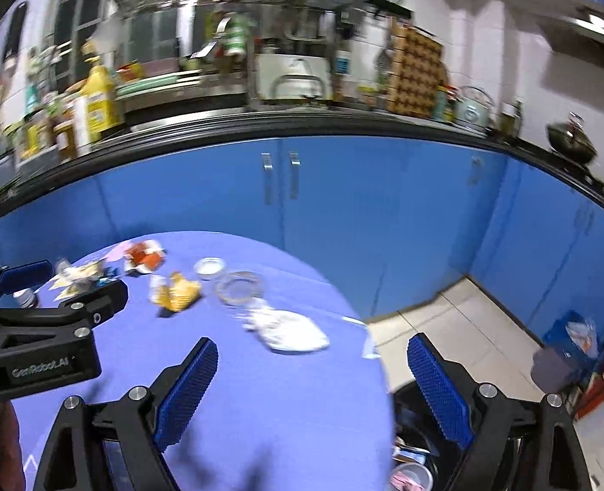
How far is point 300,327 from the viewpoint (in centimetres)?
25.8

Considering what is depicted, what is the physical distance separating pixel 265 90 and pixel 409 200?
61.7 cm

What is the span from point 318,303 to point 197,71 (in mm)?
785

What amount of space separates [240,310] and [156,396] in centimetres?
23.8

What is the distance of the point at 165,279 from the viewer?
343 millimetres

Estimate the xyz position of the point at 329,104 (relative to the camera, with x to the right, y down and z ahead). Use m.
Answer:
(0.104, -0.567, 0.951)

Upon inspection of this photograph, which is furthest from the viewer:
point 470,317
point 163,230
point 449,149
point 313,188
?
point 470,317

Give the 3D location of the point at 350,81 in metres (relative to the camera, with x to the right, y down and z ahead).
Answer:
(0.190, -0.684, 0.929)

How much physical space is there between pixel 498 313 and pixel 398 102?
1.122 meters

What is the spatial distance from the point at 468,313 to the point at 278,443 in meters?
1.213

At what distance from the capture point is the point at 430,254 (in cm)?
93.5

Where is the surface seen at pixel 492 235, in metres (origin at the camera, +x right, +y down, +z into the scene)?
(0.932, -0.068, 1.057)

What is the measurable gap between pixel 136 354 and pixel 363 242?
64.4cm

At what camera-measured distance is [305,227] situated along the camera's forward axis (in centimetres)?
63.8

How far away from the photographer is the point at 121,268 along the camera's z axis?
0.360 m

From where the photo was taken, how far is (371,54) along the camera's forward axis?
3.107 feet

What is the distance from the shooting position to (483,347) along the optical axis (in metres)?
0.876

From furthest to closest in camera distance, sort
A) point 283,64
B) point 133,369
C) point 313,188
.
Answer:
point 283,64
point 313,188
point 133,369

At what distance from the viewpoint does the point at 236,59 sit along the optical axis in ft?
2.081

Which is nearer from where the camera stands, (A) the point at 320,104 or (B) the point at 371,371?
(B) the point at 371,371

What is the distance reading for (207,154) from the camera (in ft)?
1.485

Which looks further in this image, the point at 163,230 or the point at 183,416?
the point at 163,230
